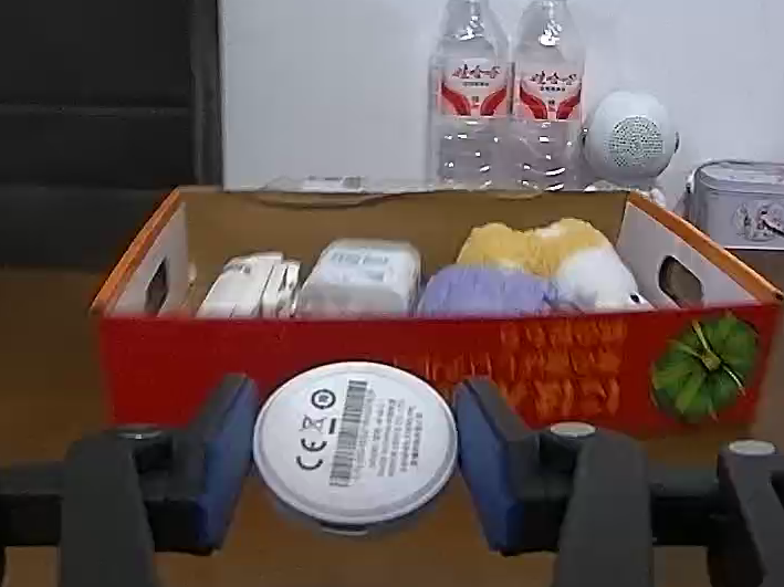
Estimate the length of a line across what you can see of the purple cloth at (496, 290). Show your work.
Actual span ≈ 7.5 cm
Opposite edges: (424, 289), (549, 292)
Apparent span = √((549 − 424)² + (292 − 289)²) = 125 px
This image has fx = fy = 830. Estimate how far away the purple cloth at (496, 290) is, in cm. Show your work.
Distance from the camera = focal length × actual span / apparent span = 830 × 7.5 / 125 = 49.8 cm
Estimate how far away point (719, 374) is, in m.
0.373
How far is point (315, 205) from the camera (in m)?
0.574
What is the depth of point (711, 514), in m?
0.090
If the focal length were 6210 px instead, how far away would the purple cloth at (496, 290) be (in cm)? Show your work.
Distance from the camera = focal length × actual span / apparent span = 6210 × 7.5 / 125 = 372.6 cm
